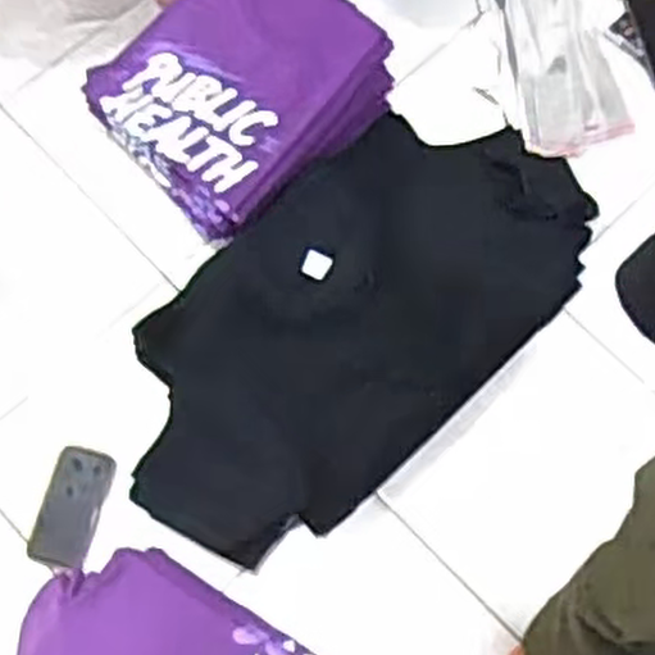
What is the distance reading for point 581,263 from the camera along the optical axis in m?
1.377

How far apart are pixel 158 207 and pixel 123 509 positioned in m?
0.449

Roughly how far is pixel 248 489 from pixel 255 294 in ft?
0.869

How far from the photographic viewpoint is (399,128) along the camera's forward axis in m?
1.438

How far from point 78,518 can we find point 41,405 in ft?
0.586

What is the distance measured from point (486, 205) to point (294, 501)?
1.658 ft

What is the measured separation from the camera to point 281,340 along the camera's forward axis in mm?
1327

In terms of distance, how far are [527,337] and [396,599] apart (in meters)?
0.404

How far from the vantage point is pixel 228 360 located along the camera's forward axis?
1.328 m

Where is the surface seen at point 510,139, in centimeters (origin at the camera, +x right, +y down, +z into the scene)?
(27.6, -28.0, 149.6)

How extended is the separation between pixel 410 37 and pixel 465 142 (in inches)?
9.16

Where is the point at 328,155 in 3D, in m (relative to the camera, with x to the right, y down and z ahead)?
(0.001, -0.231, 1.351)

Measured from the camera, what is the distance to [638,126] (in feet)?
4.914

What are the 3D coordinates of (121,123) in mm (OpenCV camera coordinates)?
(-276, -268, 1325)

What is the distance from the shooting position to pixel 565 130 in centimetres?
150.5

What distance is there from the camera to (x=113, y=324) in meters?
1.418

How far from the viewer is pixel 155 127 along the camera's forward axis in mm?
1305

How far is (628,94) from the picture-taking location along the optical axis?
1520 millimetres
